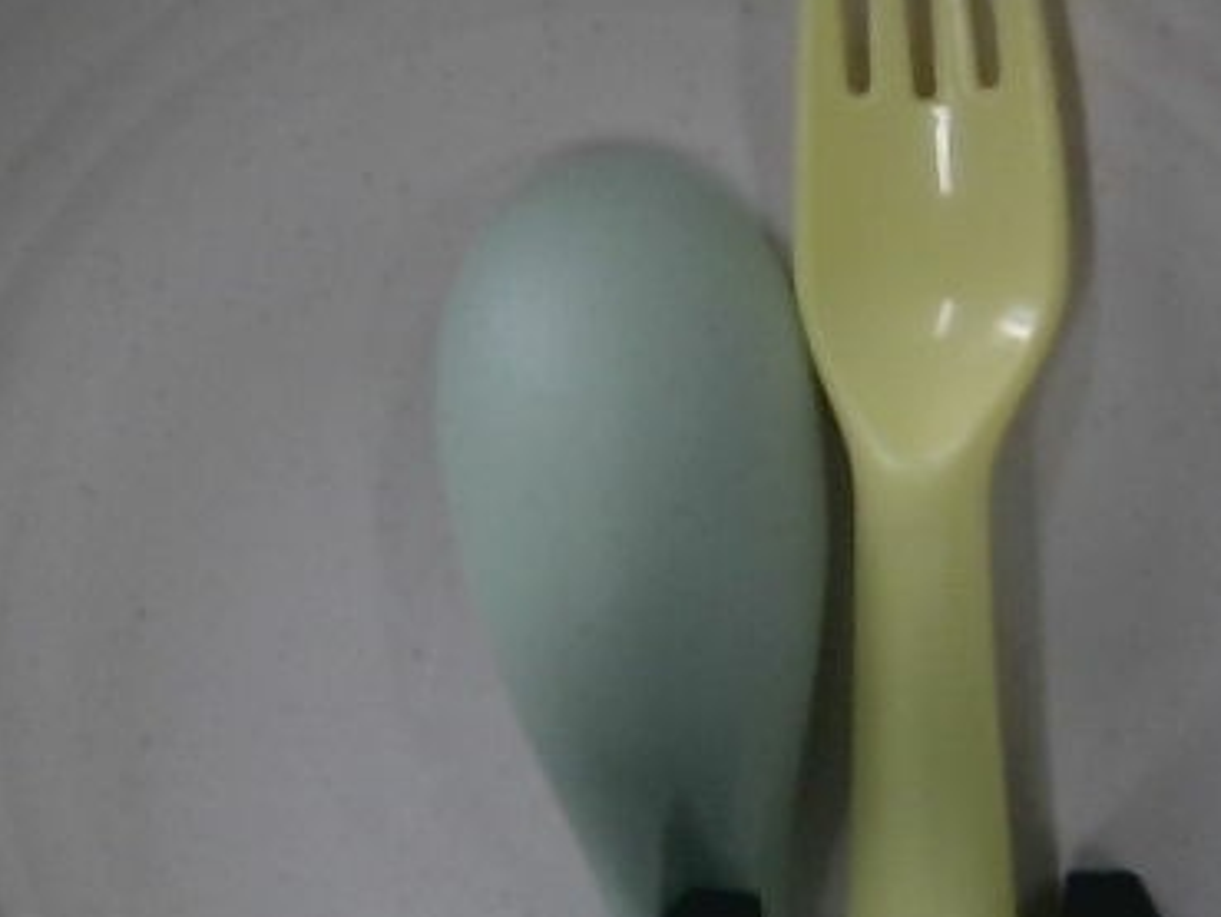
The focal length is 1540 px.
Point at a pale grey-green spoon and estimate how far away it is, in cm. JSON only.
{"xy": [633, 478], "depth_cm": 13.5}
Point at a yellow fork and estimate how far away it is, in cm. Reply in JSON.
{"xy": [931, 379], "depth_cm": 14.0}
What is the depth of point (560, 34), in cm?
14.9
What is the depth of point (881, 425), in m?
0.141
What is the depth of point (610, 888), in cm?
15.1
